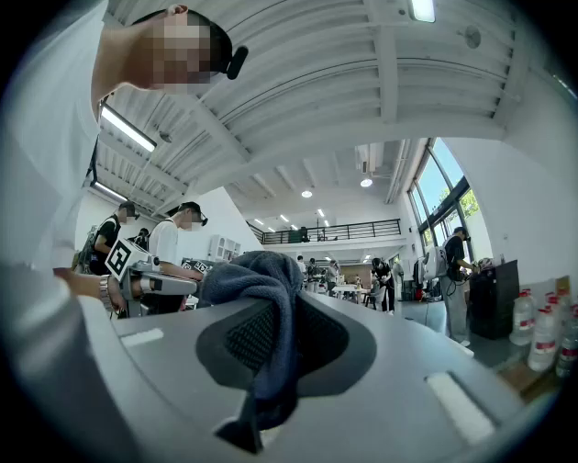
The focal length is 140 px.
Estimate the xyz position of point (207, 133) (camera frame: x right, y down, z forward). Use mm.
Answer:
(-1151, -1364, 1540)

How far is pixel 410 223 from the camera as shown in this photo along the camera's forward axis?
474.4 centimetres

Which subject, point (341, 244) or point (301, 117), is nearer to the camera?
point (301, 117)

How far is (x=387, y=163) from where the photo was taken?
476.0 cm

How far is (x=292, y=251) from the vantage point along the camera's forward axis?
7.727m

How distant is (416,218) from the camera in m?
4.511

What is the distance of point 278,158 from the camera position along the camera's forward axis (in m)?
1.716

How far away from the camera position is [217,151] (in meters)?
1.856

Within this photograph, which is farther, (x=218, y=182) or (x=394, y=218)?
(x=394, y=218)

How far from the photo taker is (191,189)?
2.591 metres

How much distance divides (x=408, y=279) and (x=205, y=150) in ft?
24.606

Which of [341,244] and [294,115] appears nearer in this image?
[294,115]

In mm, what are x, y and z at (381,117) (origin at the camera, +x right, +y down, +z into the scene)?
(1061, -1315, 1127)

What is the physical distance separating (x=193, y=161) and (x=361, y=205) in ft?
24.838

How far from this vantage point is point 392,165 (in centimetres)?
480.5

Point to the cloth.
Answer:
(283, 312)

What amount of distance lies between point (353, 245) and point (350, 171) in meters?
3.727

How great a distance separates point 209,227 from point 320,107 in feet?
12.673
